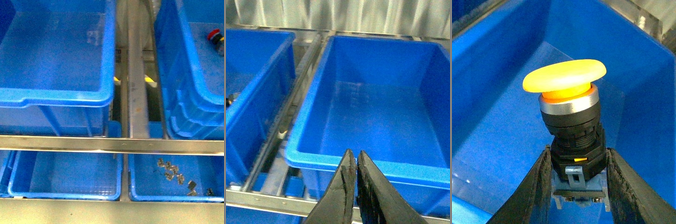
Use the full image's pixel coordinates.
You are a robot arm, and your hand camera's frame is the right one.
Operator: I need to know which of the point at 468,52 and the yellow button seen at 568,116 is farther from the camera.
Robot: The point at 468,52
Operator: does the camera sit more than 7cm from the point at 558,204
Robot: Yes
Operator: Hey, which is nearer the camera, the point at 464,208 or the point at 579,55?
Robot: The point at 464,208
Operator: quick q: the point at 664,91 farther from cam than the point at 549,127?
Robot: Yes
Operator: How far off is the point at 586,72 from whoever took this picture? Round it.
Robot: 8cm
Operator: I'd like to know the distance between the yellow button seen at 568,116 and the point at 664,91. Round it.
Robot: 37cm
